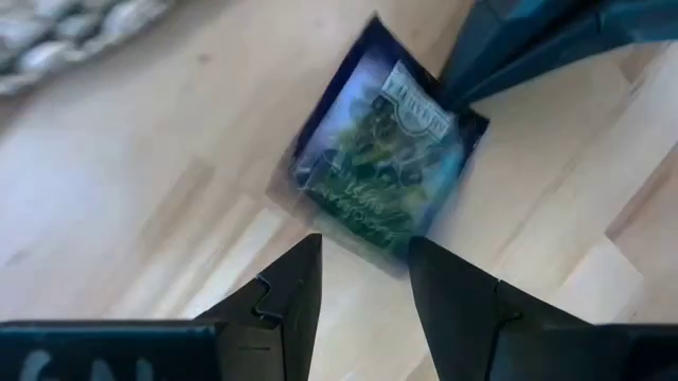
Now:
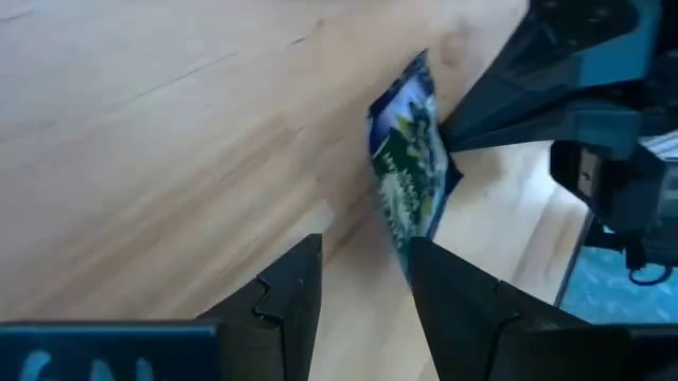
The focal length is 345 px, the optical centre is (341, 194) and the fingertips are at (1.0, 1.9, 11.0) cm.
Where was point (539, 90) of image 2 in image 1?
[524, 13]
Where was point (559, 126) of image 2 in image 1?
[600, 34]
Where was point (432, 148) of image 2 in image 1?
[408, 129]
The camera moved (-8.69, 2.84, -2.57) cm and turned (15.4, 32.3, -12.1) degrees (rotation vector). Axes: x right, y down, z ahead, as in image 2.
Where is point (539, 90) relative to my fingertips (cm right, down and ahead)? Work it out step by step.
In image 1: (524, 13)
Lens distortion: small
Corrected for the turn = (524, 13) rotated by (-15.4, -32.3, 12.1) degrees = (327, 149)
Parallax in x = 327 − 539 = -212 px
Pixels from centre = 327 − 341 = -14 px
Depth = (focal length × move right − pixels from centre × move ahead) ÷ parallax = (345 × (-8.69) − (-14) × (-2.57)) ÷ (-212) = (-2998.05 − 35.98) ÷ (-212) = -3034.03 ÷ (-212) = 14.3 cm
Right of the camera = (x − centre x) × depth ÷ focal length = (539 − 341) × 14.3 ÷ 345 = 8.2 cm
Down from the camera = (y − centre y) × depth ÷ focal length = (90 − 194) × 14.3 ÷ 345 = -4.3 cm
Offset = (right, down, depth) − fingertips = (8.2, -4.3, 14.3) − (1.0, 1.9, 11.0) = (7.2, -6.2, 3.3) cm
Between the fingers? no
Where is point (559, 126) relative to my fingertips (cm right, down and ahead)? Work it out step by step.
In image 1: (600, 34)
Lens distortion: small
Corrected for the turn = (600, 34) rotated by (-15.4, -32.3, 12.1) degrees = (374, 183)
Parallax in x = 374 − 559 = -185 px
Pixels from centre = 374 − 341 = 33 px
Depth = (focal length × move right − pixels from centre × move ahead) ÷ parallax = (345 × (-8.69) − 33 × (-2.57)) ÷ (-185) = (-2998.05 − (-84.81)) ÷ (-185) = -2913.24 ÷ (-185) = 15.7 cm
Right of the camera = (x − centre x) × depth ÷ focal length = (559 − 341) × 15.7 ÷ 345 = 9.9 cm
Down from the camera = (y − centre y) × depth ÷ focal length = (126 − 194) × 15.7 ÷ 345 = -3.1 cm
Offset = (right, down, depth) − fingertips = (9.9, -3.1, 15.7) − (1.0, 1.9, 11.0) = (8.9, -5.0, 4.7) cm
Between the fingers? no
